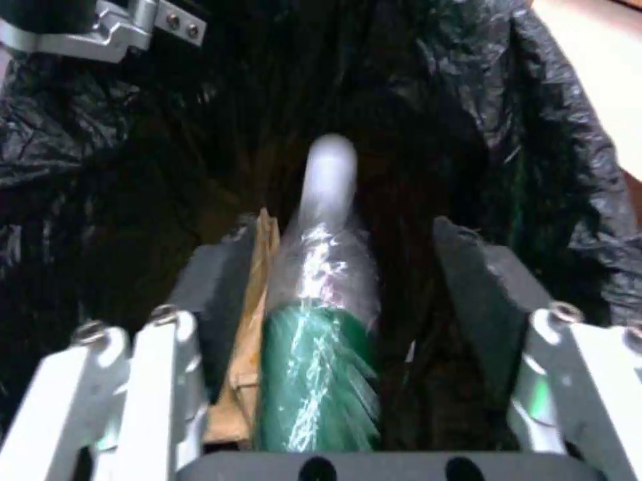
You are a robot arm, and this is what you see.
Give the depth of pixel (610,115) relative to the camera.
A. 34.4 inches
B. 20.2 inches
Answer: B.
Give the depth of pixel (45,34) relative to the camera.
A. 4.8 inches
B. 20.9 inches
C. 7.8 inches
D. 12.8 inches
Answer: A.
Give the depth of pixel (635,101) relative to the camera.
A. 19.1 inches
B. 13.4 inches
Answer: A.
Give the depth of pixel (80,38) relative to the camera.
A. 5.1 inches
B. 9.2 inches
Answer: A.
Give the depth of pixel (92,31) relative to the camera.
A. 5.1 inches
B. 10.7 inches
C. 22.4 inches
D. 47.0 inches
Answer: A.
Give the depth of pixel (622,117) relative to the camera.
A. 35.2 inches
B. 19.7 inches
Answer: B.
